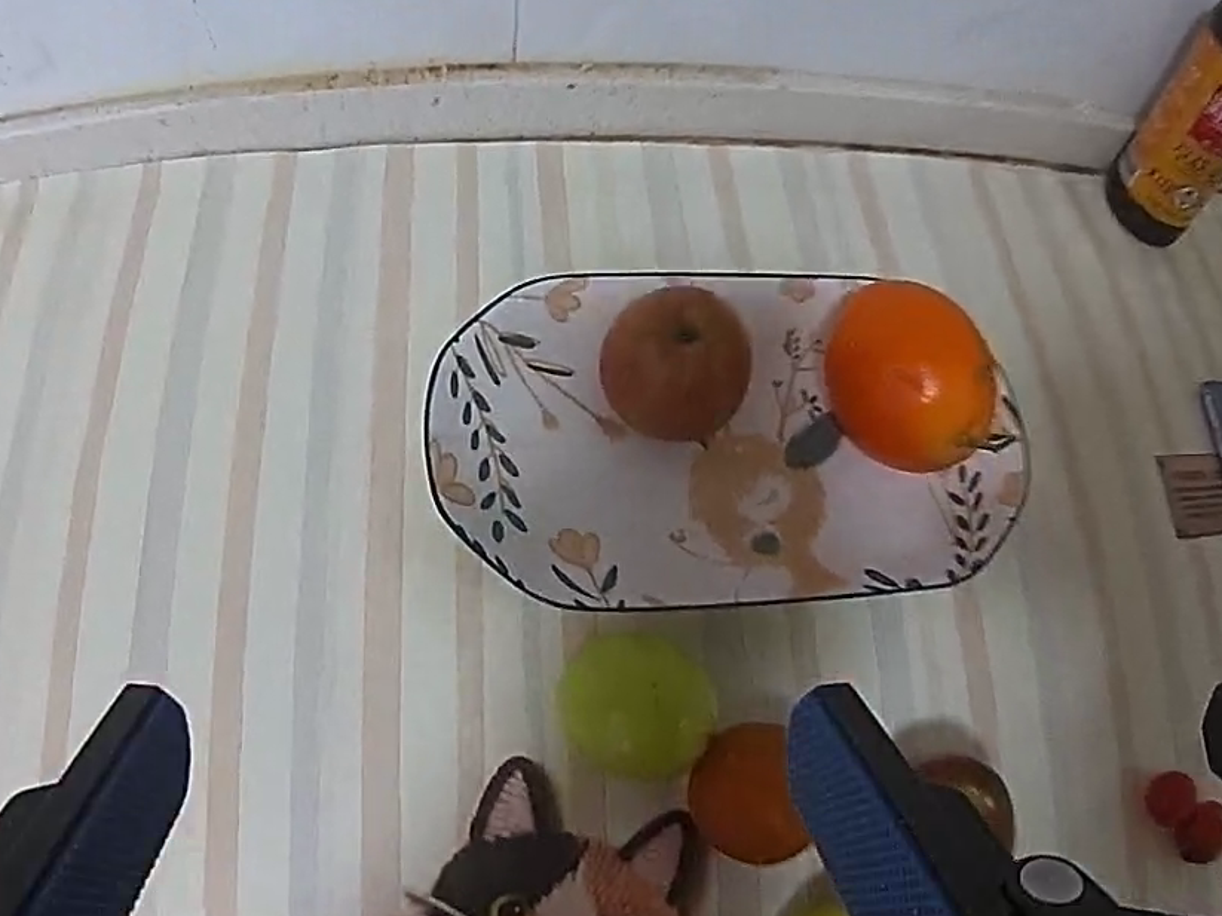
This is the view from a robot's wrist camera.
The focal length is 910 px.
Question: With a dark bar growing down from the image's top, would the green apple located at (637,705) stay uncovered longer than the sauce bottle located at (1182,143)?
Answer: yes

Question: In a mirrored copy of this image, which would be further left, the green apple or the sauce bottle located at (1182,143)?
Answer: the sauce bottle

Question: Which way should the wrist shift in the image, right or left, to go from hovering above the green apple to hovering above the sauce bottle located at (1182,143)?
Answer: right

Question: Suppose the image is rotated 180 degrees. Which of the green apple or the sauce bottle located at (1182,143) would end up nearer the top edge?
Answer: the green apple

